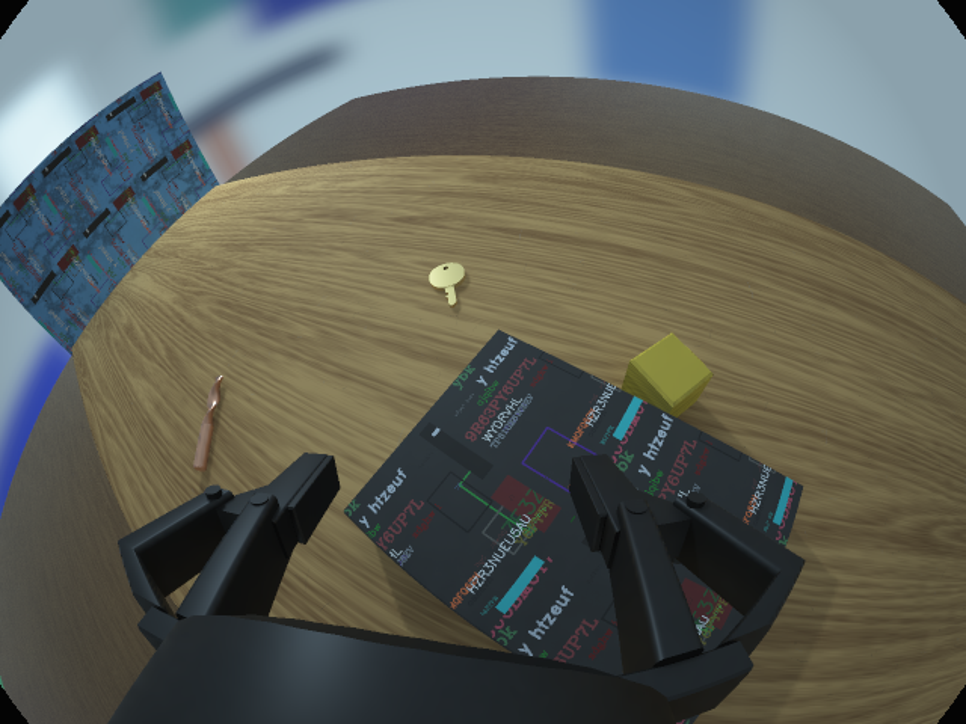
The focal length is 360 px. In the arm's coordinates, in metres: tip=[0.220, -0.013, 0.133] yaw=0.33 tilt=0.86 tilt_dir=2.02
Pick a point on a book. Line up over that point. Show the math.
Book: pixel (518, 516)
Going straight down, the gripper lands at: (480, 511)
Error right in the image ≈ 0.016 m
Error up in the image ≈ -0.003 m
Image right, in the arm's axes = (cos(yaw), sin(yaw)) = (cos(0.33), sin(0.33)) = (0.946, 0.324)
Image up, in the arm's axes = (-sin(yaw), cos(yaw)) = (-0.324, 0.946)
Move = error right × image right + error up × image up = 0.016 × (0.946, 0.324) + (-0.003) × (-0.324, 0.946) = (0.016, 0.002) m
Target = tip + move = (0.220, -0.013) + (0.016, 0.002) = (0.236, -0.011) m
Length of the move = √(0.016² + 0.002²) = 0.016 m
Lined up to begin with (within 0.02 m)? 0.016 < 0.02, so yes
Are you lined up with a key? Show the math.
Key: pixel (447, 279)
Going straight down, the gripper lands at: (480, 511)
Error right in the image ≈ -0.027 m
Error up in the image ≈ 0.165 m
Image right, in the arm's axes = (cos(yaw), sin(yaw)) = (cos(0.33), sin(0.33)) = (0.946, 0.324)
Image up, in the arm's axes = (-sin(yaw), cos(yaw)) = (-0.324, 0.946)
Move = error right × image right + error up × image up = -0.027 × (0.946, 0.324) + 0.165 × (-0.324, 0.946) = (-0.079, 0.147) m
Target = tip + move = (0.220, -0.013) + (-0.079, 0.147) = (0.141, 0.134) m
Length of the move = √((-0.079)² + 0.147²) = 0.167 m
Lined up (within 0.02 m)? 0.167 ≥ 0.02, so no
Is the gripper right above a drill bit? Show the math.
Drill bit: pixel (207, 429)
Going straight down, the gripper lands at: (480, 511)
Error right in the image ≈ -0.204 m
Error up in the image ≈ 0.051 m
Image right, in the arm's axes = (cos(yaw), sin(yaw)) = (cos(0.33), sin(0.33)) = (0.946, 0.324)
Image up, in the arm's axes = (-sin(yaw), cos(yaw)) = (-0.324, 0.946)
Move = error right × image right + error up × image up = -0.204 × (0.946, 0.324) + 0.051 × (-0.324, 0.946) = (-0.210, -0.018) m
Target = tip + move = (0.220, -0.013) + (-0.210, -0.018) = (0.010, -0.031) m
Length of the move = √((-0.210)² + (-0.018)²) = 0.211 m
Lined up (within 0.02 m)? 0.211 ≥ 0.02, so no
